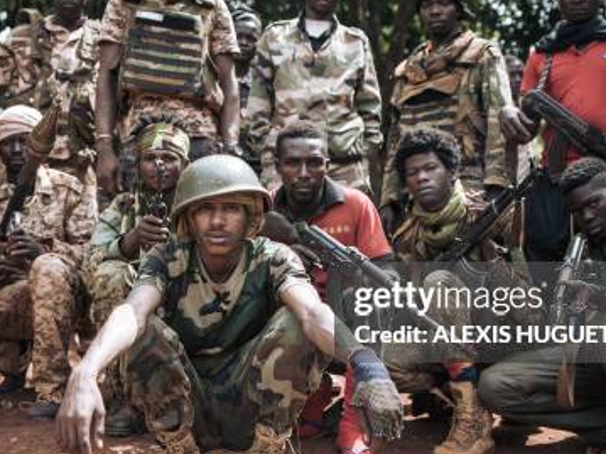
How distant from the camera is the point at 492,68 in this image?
5.76m

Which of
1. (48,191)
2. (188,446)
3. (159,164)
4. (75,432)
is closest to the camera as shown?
(75,432)

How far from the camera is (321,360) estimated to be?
11.6 feet

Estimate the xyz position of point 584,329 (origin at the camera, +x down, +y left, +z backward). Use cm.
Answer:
(45, -124, -427)

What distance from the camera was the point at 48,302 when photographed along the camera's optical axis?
15.4ft

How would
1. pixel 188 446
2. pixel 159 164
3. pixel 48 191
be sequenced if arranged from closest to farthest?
pixel 188 446 → pixel 159 164 → pixel 48 191

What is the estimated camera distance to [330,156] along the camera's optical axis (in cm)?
570

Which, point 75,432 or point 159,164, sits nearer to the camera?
point 75,432

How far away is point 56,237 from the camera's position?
5280 mm

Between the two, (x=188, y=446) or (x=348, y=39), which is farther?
(x=348, y=39)

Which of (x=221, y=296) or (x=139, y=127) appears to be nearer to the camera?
(x=221, y=296)

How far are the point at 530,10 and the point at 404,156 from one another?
863 centimetres

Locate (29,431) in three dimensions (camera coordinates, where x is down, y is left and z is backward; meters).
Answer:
(0.95, 1.26, -4.34)

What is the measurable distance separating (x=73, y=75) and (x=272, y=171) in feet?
5.19

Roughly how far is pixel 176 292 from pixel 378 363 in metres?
0.97

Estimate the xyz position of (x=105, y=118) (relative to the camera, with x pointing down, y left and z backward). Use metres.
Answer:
(-0.58, 1.07, -5.05)

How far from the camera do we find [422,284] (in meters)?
4.72

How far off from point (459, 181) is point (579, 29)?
1.09 meters

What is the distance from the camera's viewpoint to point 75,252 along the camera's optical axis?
5.09 m

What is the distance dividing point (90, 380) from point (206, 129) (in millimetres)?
2429

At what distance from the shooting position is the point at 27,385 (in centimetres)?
534

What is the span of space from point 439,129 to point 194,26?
5.67 feet

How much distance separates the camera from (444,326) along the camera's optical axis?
15.0ft
